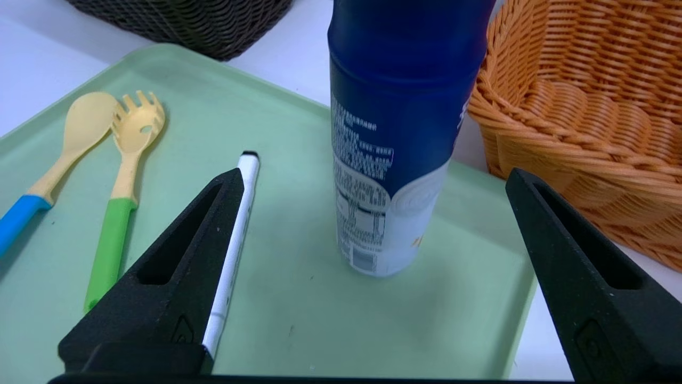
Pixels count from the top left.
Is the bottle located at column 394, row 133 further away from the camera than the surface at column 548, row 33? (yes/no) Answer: no
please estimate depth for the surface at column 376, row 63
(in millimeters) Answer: 89 millimeters
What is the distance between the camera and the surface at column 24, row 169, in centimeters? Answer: 26.4 centimeters
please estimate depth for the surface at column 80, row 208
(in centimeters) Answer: 24.4 centimeters
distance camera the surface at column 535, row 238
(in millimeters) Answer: 99 millimeters
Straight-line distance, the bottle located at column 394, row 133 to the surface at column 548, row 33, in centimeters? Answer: 25.4 centimeters
